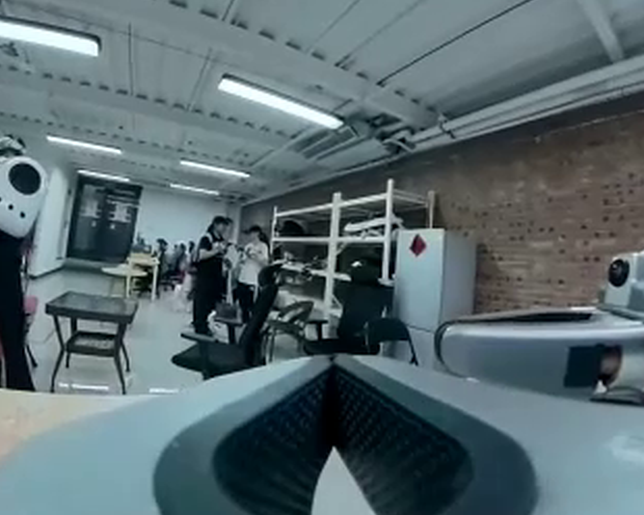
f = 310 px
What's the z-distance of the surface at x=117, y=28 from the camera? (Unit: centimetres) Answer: ~200.2 centimetres
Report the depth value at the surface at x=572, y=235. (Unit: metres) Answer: ~2.114 metres
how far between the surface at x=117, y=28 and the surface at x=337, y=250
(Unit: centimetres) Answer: ~340.8 centimetres
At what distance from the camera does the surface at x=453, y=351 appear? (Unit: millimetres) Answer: ~154 millimetres
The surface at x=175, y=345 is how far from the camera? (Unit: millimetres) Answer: ~3491 millimetres
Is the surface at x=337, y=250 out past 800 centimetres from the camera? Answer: no
